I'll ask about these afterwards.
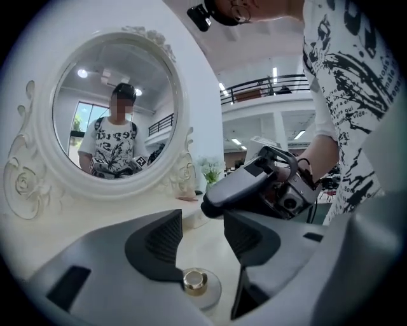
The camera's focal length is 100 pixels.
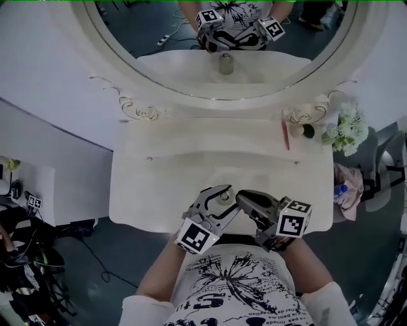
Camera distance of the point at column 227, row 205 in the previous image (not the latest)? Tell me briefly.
92 mm from the camera.

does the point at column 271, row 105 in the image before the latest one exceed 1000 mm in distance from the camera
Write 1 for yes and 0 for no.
1

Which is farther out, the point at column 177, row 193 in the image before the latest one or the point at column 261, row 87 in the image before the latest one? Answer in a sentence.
That's the point at column 261, row 87 in the image before the latest one.

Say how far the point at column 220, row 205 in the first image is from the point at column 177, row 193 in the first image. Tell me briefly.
approx 326 mm

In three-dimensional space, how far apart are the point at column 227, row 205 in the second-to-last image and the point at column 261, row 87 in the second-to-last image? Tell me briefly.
3966 mm

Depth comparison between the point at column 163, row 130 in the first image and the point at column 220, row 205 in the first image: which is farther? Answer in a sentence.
The point at column 163, row 130 in the first image is farther.

